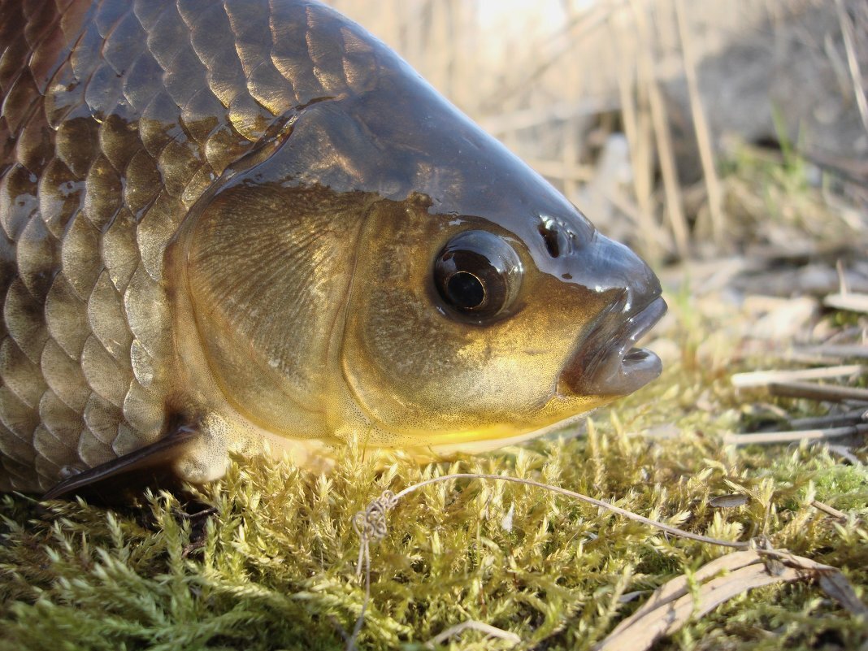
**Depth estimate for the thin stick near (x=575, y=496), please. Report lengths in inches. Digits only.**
5

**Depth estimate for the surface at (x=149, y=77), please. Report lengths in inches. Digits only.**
6

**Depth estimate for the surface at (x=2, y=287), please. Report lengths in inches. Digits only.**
6

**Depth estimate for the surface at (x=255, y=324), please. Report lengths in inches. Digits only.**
6

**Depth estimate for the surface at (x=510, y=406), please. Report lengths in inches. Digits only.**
5

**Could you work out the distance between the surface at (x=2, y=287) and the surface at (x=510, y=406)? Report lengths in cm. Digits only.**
8

